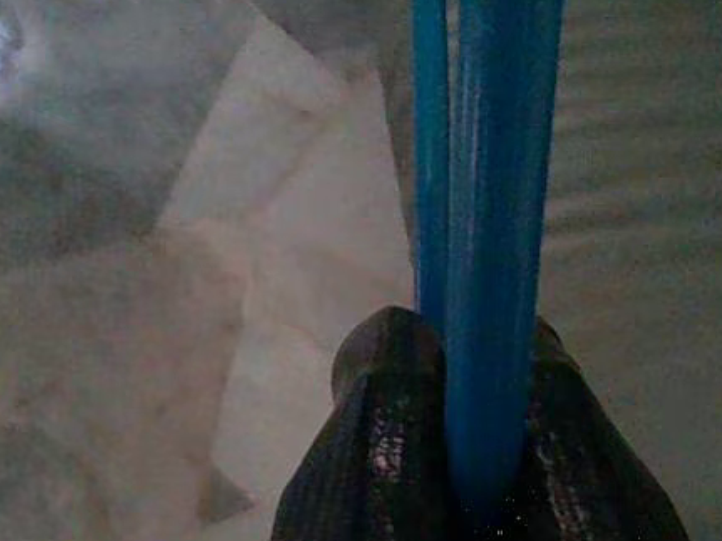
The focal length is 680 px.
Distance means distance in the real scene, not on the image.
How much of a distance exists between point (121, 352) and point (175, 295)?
0.080 metres

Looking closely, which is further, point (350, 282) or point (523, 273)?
point (350, 282)

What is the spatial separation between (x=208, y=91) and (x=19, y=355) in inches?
14.59

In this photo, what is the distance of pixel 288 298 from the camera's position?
74.4 centimetres

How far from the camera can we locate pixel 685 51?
13.78 inches

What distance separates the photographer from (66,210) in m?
0.772

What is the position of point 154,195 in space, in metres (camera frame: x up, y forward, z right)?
(0.085, 0.786, -0.233)

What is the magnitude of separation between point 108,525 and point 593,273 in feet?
1.754

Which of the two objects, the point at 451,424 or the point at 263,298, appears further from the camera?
the point at 263,298

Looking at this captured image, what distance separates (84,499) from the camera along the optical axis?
0.649 metres

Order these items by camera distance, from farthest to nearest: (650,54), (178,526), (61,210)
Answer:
1. (61,210)
2. (178,526)
3. (650,54)

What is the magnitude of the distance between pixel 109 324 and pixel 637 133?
1.873 ft

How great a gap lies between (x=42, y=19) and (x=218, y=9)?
20.9 centimetres

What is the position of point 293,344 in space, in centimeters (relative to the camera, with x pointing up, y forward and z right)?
(-7.8, 72.4, -7.0)

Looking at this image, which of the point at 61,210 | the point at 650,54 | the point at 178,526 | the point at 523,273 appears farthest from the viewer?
the point at 61,210

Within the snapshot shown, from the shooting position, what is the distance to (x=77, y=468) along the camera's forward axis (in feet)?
2.168

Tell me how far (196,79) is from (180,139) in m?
0.086

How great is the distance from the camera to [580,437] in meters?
0.061

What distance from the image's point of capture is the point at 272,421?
2.259 feet

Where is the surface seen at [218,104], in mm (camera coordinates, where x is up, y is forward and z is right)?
(199, 834, -170)

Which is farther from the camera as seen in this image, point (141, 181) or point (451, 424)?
point (141, 181)

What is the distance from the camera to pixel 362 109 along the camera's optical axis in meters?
0.840

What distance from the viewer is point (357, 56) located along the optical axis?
0.866 meters
